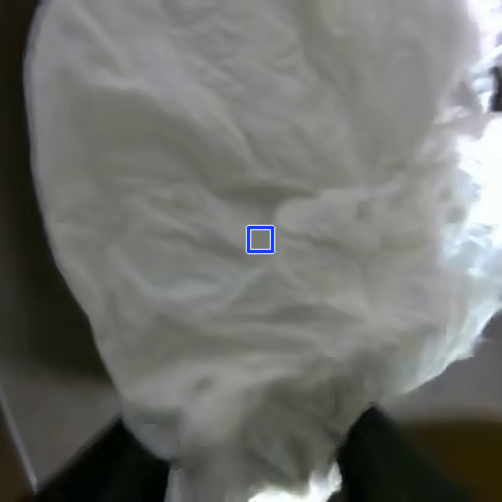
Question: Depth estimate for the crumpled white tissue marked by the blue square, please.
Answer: 3.3 inches.

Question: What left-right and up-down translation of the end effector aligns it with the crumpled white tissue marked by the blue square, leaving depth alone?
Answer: 0.1 inches right and 1.5 inches up.

